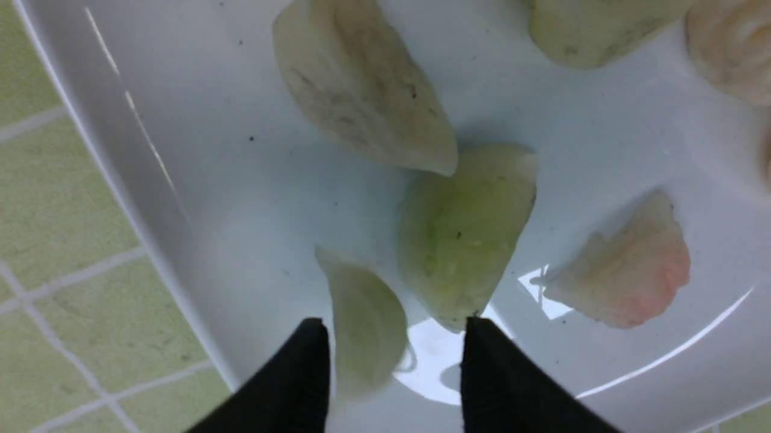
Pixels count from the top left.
Input: Does the ninth dumpling fit in 1 centimetre of space side to side? Answer yes or no.
Output: No
Input: Looking at this photo, what's the depth of the ninth dumpling, in centimetres?
Output: 16.1 centimetres
Input: Estimate the physical length of the ninth dumpling from the picture. Report lengths in centimetres.
Output: 3.9 centimetres
